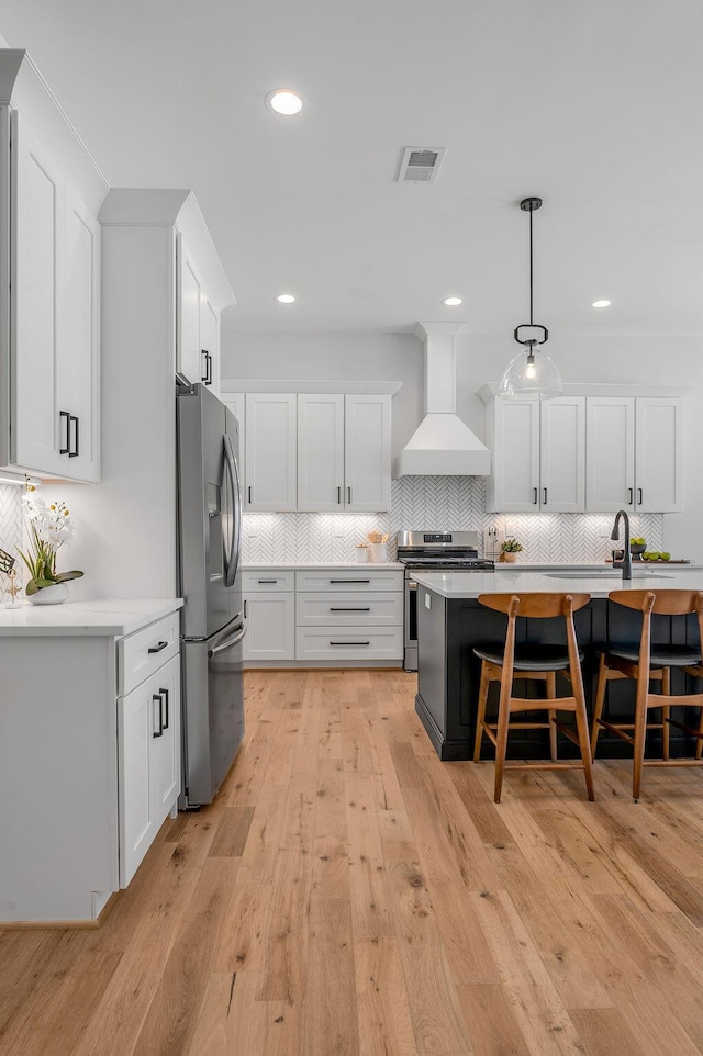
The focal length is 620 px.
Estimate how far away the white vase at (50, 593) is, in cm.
238.5
